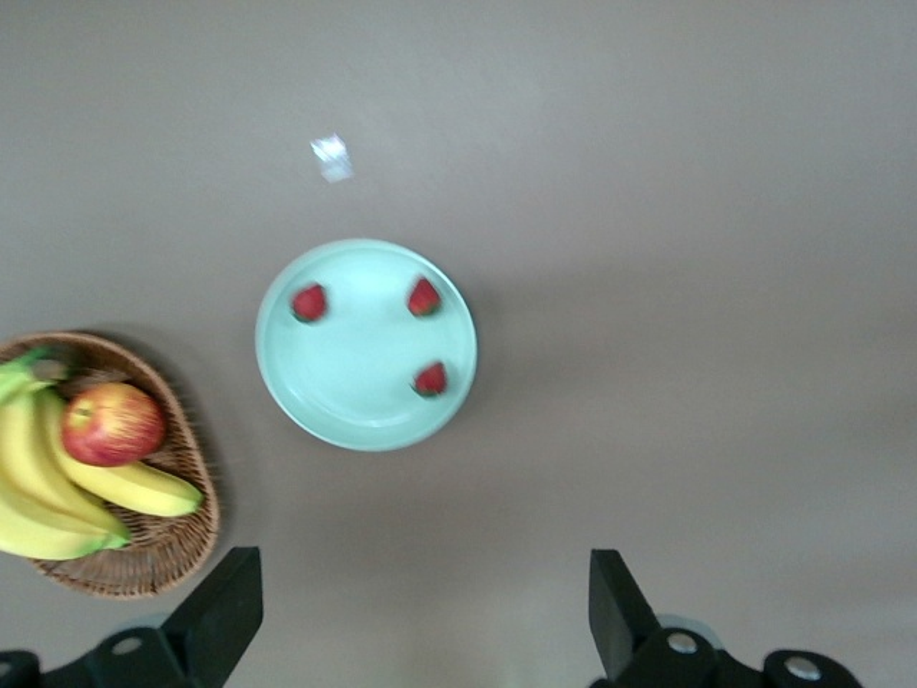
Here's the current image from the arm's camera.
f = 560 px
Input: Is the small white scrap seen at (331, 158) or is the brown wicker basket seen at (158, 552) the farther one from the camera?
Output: the brown wicker basket
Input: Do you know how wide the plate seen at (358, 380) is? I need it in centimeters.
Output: 20.3 centimeters
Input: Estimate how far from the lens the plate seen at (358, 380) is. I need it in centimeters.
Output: 53.5 centimeters
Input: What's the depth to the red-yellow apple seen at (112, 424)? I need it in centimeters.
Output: 47.8 centimeters
